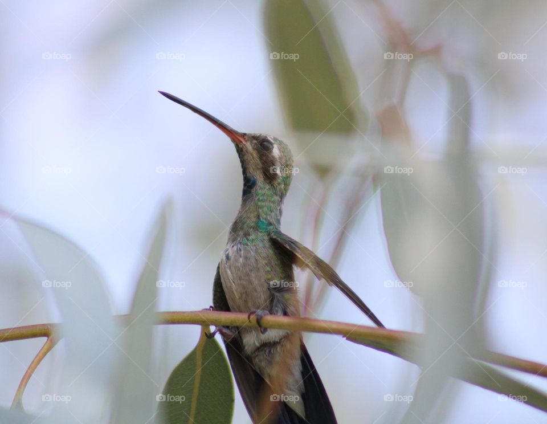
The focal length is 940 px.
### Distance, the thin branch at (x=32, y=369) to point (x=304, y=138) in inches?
3.6

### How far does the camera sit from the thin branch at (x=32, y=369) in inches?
8.4

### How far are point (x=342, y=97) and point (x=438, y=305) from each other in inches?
2.8

